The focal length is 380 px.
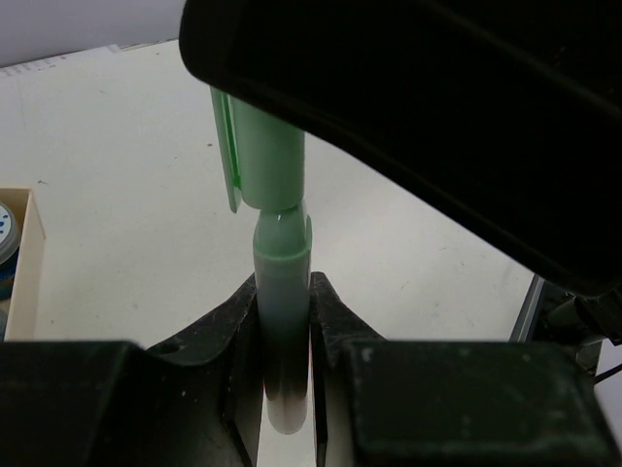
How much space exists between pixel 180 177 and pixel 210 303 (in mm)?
174

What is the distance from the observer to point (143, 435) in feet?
0.12

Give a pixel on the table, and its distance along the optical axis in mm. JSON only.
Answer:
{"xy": [127, 195], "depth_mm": 440}

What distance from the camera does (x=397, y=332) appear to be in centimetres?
46.2

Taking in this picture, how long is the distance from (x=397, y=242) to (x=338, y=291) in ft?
0.45

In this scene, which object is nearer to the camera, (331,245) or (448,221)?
(331,245)

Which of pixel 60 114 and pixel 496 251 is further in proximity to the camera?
pixel 496 251

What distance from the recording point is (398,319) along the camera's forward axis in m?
0.47

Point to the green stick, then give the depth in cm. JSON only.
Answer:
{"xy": [283, 293], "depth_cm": 9.5}

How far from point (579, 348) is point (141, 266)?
1.948 ft

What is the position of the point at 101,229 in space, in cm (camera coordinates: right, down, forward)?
(-21.6, -0.8, 40.5)

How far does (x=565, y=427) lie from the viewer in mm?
30

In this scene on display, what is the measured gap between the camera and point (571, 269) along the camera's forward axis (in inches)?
2.46

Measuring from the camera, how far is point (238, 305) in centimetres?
10.5

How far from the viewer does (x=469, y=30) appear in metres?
0.05

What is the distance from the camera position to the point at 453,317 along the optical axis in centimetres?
50.4

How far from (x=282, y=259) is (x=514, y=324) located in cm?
55.3

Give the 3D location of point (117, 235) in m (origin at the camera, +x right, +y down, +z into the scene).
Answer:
(-0.200, -0.001, 0.407)
